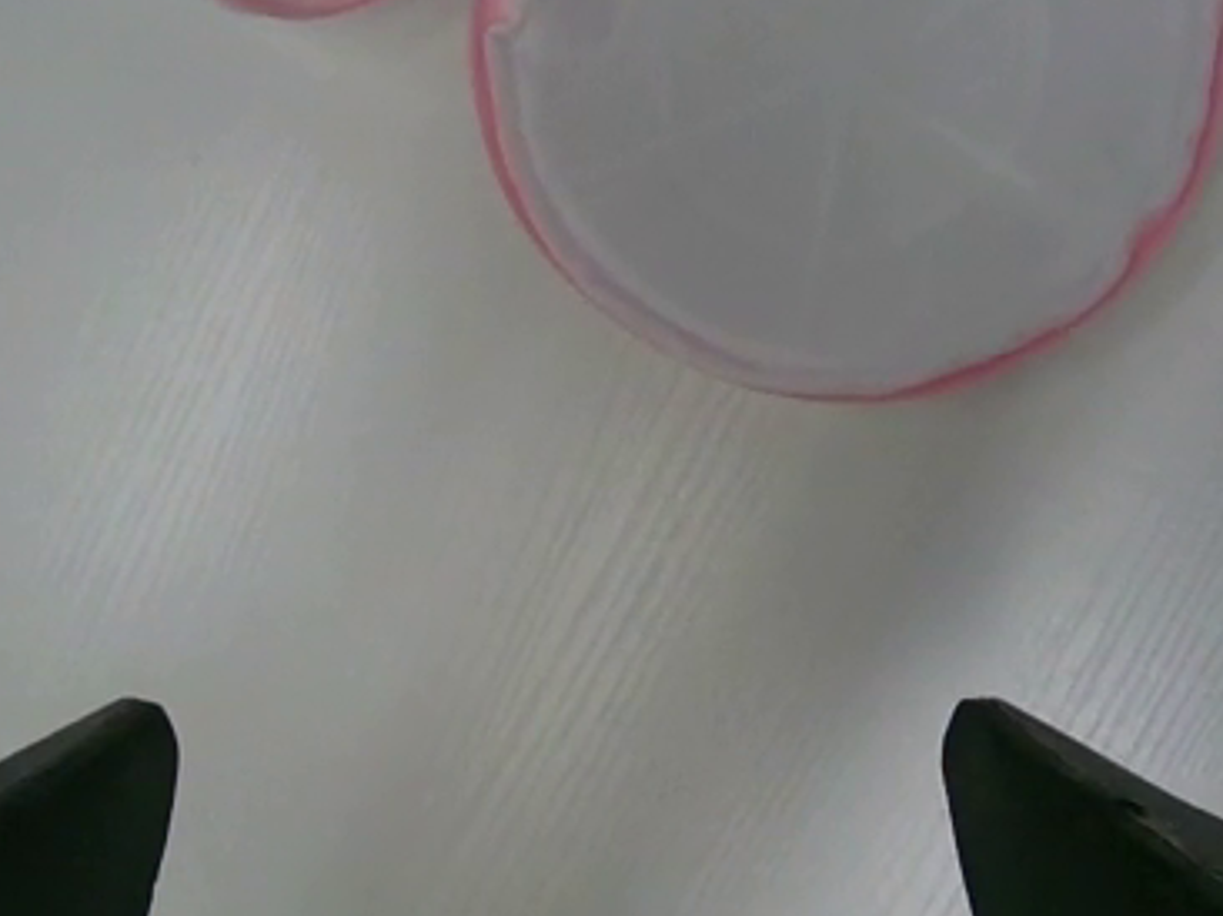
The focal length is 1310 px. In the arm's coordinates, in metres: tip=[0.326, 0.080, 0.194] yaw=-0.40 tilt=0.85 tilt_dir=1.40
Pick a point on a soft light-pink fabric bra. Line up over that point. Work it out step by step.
Soft light-pink fabric bra: pixel (850, 38)
Going straight down, the gripper lands at: (744, 603)
Offset right in the picture ≈ 0.024 m
Offset up in the picture ≈ 0.131 m
Picture right, in the arm's axes = (cos(yaw), sin(yaw)) = (cos(-0.40), sin(-0.40)) = (0.921, -0.389)
Picture up, in the arm's axes = (-sin(yaw), cos(yaw)) = (0.389, 0.921)
Move = offset right × picture right + offset up × picture up = 0.024 × (0.921, -0.389) + 0.131 × (0.389, 0.921) = (0.073, 0.111) m
New position = tip + move = (0.326, 0.080) + (0.073, 0.111) = (0.399, 0.191) m
Distance to move = √(0.073² + 0.111²) = 0.133 m
Lined up before the move (within 0.02 m)? 0.133 ≥ 0.02, so no
